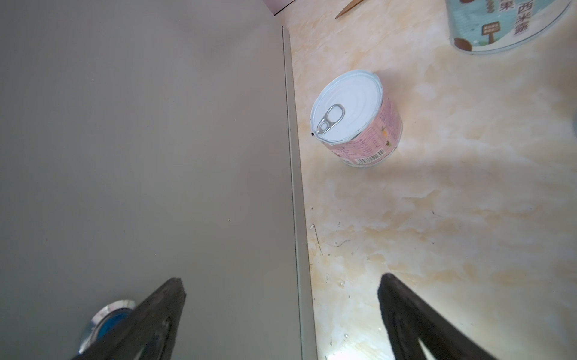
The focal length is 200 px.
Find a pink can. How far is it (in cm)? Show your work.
Position in the image: (355, 119)
Opposite edges: (331, 81), (378, 162)
Size in pixels = √((378 − 331)² + (162 − 81)²) = 94 px
Actual size ≈ 9.3 cm
Distance from the camera = focal length × actual size ÷ size in pixels = 200 × 9.3 ÷ 94 = 19.8 cm
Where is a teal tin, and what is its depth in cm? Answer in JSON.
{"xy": [489, 25], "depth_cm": 16.3}
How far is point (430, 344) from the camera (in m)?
0.065
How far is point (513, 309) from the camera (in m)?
0.127
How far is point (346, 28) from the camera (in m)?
0.325
